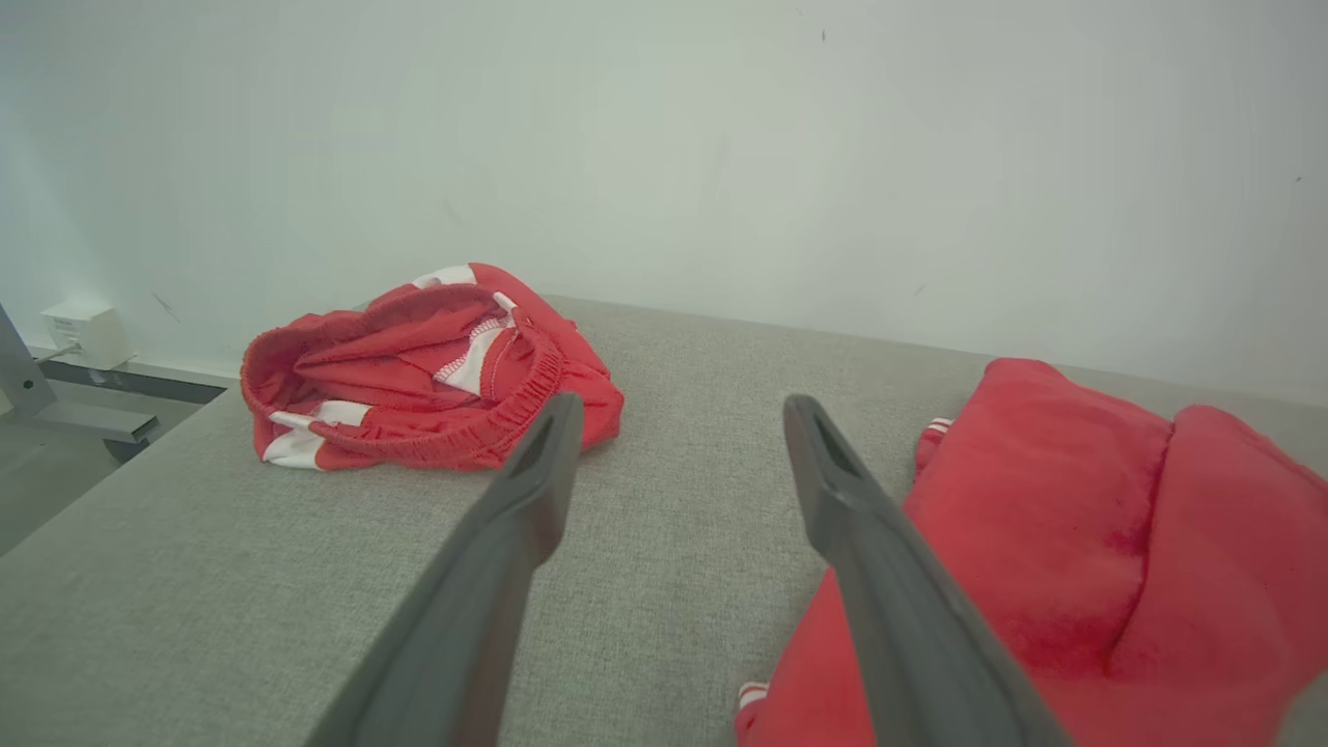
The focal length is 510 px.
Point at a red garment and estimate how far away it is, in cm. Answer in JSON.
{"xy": [412, 382], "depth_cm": 28.4}
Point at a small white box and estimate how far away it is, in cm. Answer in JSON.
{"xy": [104, 343], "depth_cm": 74.2}
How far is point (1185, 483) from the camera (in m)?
0.238
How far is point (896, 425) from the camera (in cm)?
31.7
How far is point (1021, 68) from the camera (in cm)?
50.4
